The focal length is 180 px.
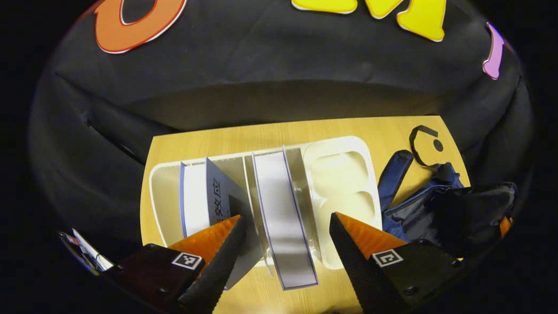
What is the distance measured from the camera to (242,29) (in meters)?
0.19

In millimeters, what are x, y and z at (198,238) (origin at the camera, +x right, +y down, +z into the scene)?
(-60, 69, 103)

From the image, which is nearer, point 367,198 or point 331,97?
point 367,198

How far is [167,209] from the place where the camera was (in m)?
0.23

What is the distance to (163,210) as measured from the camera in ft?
0.72

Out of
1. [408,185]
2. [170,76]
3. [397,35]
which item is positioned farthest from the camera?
[408,185]

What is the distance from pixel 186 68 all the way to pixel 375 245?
0.39m

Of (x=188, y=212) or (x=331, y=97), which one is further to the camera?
(x=331, y=97)

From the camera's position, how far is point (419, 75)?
0.25 meters

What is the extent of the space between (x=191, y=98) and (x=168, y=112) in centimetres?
10.0

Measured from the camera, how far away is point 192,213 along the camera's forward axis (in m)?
0.14

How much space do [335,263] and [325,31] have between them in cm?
38.3

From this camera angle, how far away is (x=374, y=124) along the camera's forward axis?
0.42 m

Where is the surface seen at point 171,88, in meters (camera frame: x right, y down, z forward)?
(-0.241, -0.163, 0.291)

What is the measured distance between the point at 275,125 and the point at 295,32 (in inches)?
10.83

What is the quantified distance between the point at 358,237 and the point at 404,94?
43.0cm

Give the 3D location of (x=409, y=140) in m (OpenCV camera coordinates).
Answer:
(0.378, -0.046, 0.386)

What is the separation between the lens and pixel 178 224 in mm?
250

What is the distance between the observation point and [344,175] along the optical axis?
198mm

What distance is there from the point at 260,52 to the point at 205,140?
29.7 cm

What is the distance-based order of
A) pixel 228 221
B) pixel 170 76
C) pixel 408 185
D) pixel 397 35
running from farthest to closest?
pixel 408 185 > pixel 170 76 > pixel 397 35 > pixel 228 221

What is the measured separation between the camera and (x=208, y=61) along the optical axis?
247mm
